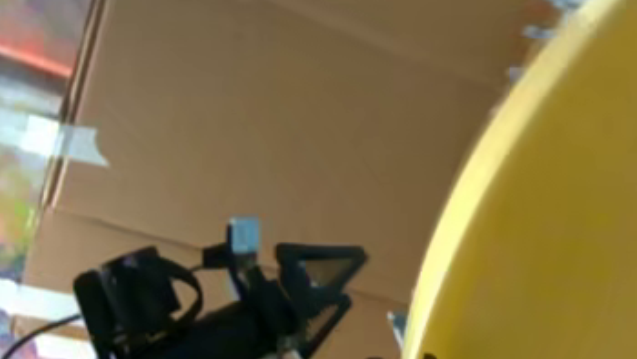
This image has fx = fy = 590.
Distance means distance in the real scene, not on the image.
Input: how far the point at (326,115) from the point at (370,294)
Output: About 11.9 inches
Input: which one is more distant the point at (512,330) or the point at (528,0)
Output: The point at (528,0)
Input: What is the distance between the camera and the point at (119,106)?
Output: About 34.4 inches
Input: Report the depth value at the point at (326,115).
Output: About 34.8 inches
Input: What distance is the point at (66,84) from the camera at?
Output: About 34.0 inches
